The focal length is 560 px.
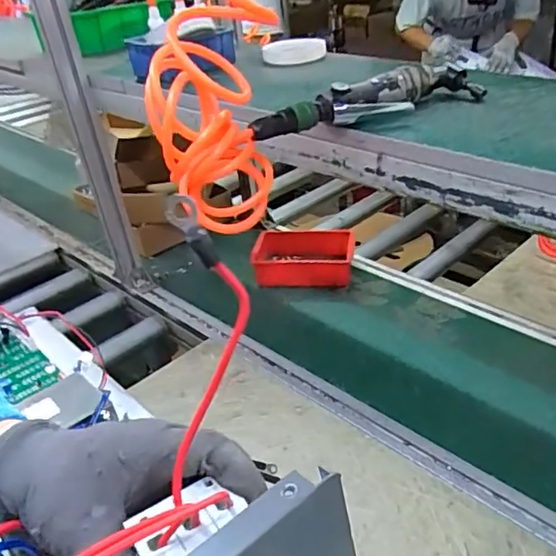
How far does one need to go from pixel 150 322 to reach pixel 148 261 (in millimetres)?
174

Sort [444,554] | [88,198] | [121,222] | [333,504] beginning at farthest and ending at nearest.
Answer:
[88,198] > [121,222] > [444,554] > [333,504]

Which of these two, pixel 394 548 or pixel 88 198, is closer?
pixel 394 548

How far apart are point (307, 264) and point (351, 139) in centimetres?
45.6

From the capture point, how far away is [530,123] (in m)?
0.571

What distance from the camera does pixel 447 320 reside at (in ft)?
3.072

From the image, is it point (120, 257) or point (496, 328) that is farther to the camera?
point (120, 257)

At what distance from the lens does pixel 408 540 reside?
60.6cm

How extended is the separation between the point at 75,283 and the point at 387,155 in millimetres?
867

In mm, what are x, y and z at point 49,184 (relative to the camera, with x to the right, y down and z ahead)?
(-634, -254, 1645)

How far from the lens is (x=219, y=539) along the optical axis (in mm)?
223

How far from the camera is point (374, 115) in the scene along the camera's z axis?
1.989 feet

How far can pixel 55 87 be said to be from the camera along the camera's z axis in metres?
1.009

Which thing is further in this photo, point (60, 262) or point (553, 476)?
point (60, 262)

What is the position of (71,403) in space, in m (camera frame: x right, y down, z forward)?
(-0.139, 0.086, 0.382)

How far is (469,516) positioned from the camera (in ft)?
2.039

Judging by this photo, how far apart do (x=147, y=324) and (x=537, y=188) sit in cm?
77.6

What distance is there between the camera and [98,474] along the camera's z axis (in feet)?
0.911

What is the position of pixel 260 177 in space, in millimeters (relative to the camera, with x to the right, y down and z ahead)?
(-16, -102, 590)

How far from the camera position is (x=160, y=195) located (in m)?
1.170

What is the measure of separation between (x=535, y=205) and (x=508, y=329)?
0.473m

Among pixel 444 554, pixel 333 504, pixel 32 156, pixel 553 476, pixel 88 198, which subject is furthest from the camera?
pixel 32 156

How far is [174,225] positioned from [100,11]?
0.385m
